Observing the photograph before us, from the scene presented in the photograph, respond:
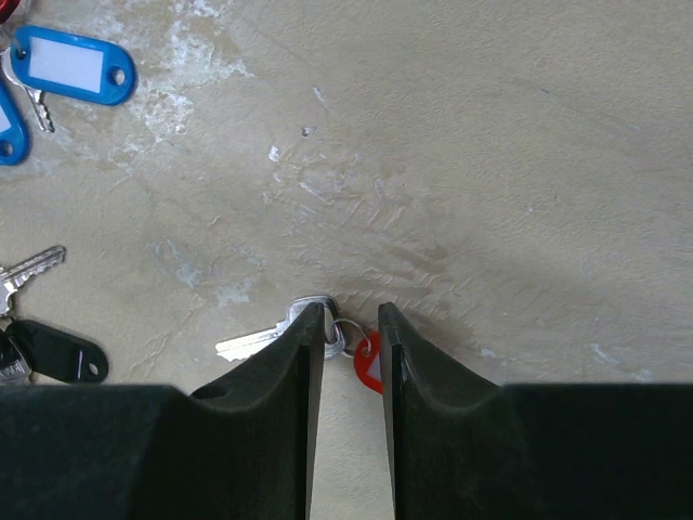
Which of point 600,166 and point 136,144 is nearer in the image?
point 600,166

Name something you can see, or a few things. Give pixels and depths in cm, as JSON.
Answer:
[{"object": "black-tagged key", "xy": [54, 349], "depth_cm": 17.9}, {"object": "loose silver key", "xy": [30, 271], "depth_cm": 17.6}]

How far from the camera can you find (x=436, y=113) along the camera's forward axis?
0.467ft

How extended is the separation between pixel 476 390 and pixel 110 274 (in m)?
0.16

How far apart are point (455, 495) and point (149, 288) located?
152mm

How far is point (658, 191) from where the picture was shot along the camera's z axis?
13.6 centimetres

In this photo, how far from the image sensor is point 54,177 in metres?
0.17

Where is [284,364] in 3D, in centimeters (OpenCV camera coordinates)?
(-1.5, 2.1, 8.9)

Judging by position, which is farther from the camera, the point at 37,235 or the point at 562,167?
the point at 37,235

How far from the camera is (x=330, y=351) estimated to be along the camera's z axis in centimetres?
16.2

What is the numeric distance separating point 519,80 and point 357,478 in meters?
0.16

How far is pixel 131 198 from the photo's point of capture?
164 mm

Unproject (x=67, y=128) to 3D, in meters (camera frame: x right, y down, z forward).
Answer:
(-0.111, -0.053, 0.163)

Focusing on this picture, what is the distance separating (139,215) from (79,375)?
0.08m

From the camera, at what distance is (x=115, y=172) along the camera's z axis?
0.536ft

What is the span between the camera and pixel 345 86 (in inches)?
5.71

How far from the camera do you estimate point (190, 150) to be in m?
0.16
